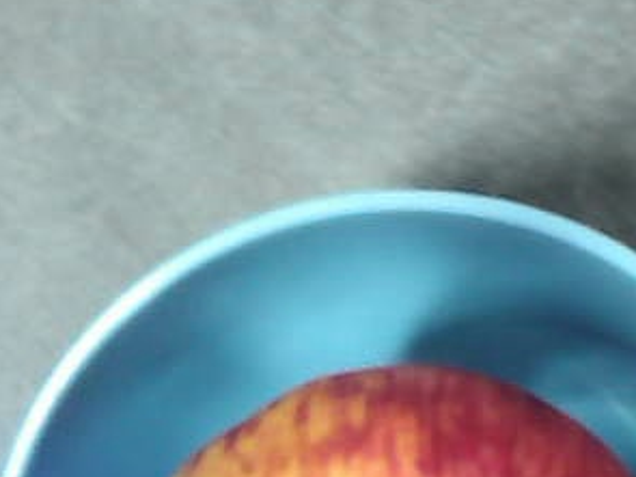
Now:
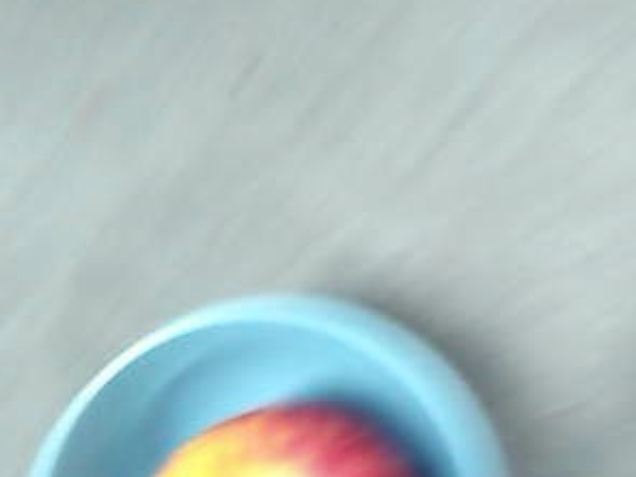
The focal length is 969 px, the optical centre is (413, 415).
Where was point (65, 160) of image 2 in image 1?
out of view
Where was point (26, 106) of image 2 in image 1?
out of view
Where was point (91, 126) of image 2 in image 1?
out of view
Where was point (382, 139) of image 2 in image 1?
out of view
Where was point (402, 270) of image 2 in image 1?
out of view
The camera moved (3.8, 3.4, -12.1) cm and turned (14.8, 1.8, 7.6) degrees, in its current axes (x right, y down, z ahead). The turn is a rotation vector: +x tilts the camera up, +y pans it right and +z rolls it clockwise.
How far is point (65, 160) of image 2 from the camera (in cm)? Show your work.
In image 1: out of view, so can't triangulate
Depth ≈ 31.2 cm
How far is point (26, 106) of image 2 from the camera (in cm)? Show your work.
In image 1: out of view, so can't triangulate
Depth ≈ 31.4 cm
